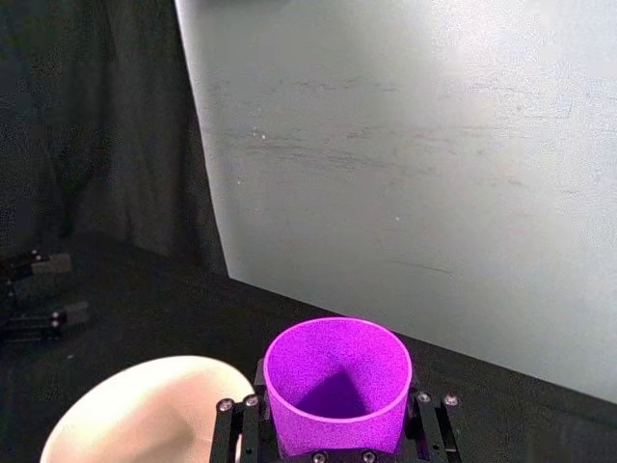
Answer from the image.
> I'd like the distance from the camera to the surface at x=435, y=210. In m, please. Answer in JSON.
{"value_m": 0.682}
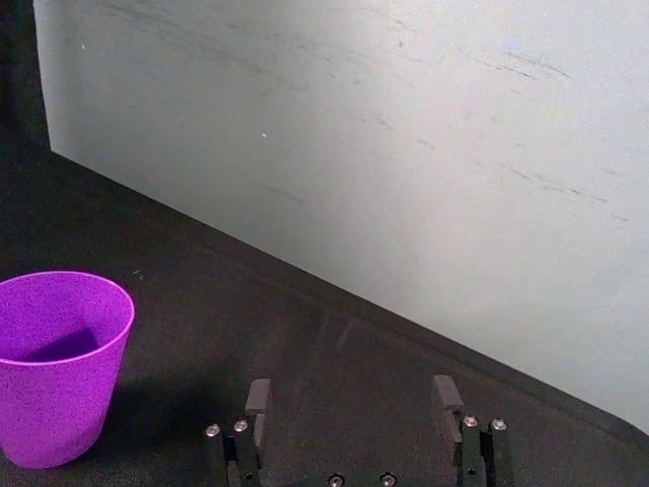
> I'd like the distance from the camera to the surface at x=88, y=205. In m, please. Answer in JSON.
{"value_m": 0.412}
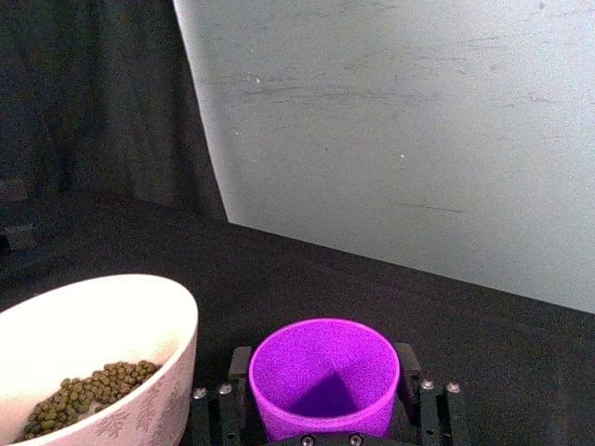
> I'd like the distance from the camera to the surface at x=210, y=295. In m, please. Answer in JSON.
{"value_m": 0.366}
